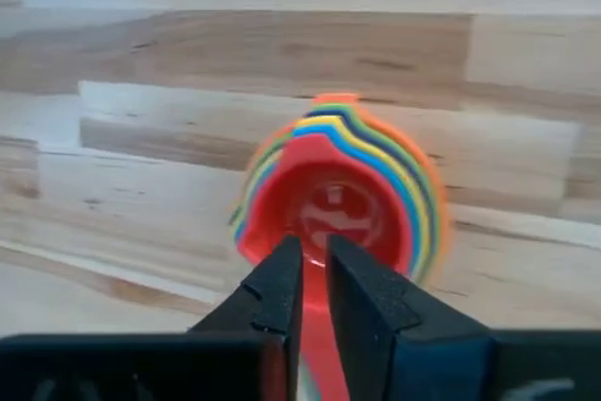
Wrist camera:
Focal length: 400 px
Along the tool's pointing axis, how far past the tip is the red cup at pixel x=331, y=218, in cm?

4.4

